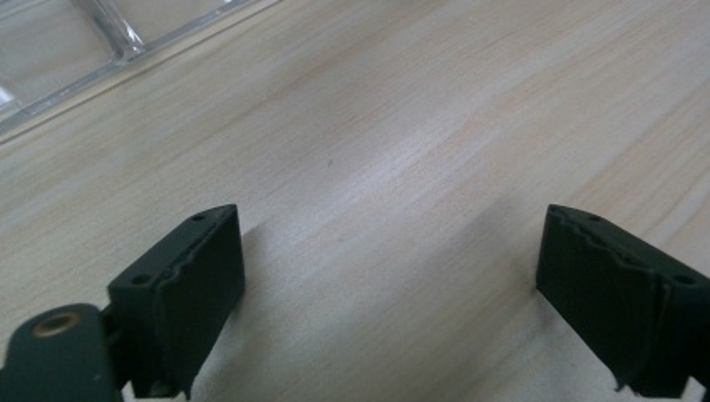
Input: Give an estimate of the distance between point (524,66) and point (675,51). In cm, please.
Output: 5.9
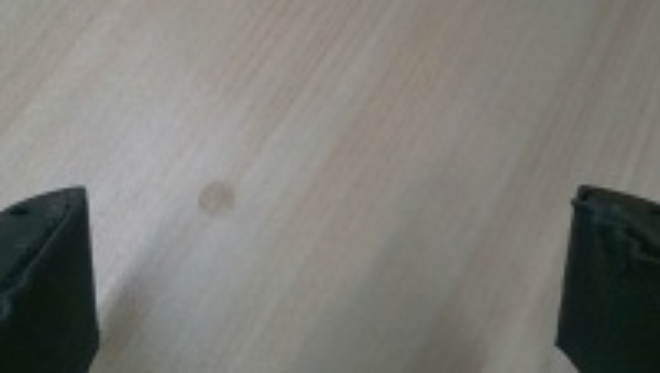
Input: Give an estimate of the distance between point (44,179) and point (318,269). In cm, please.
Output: 5.0
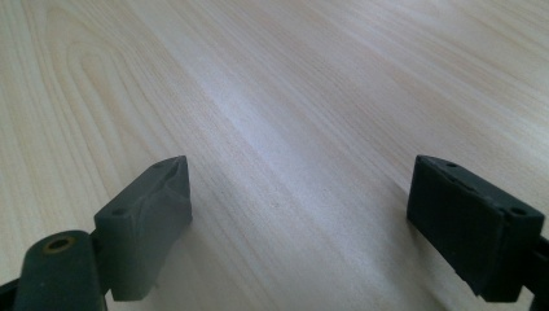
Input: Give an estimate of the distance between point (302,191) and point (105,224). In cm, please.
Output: 6.7
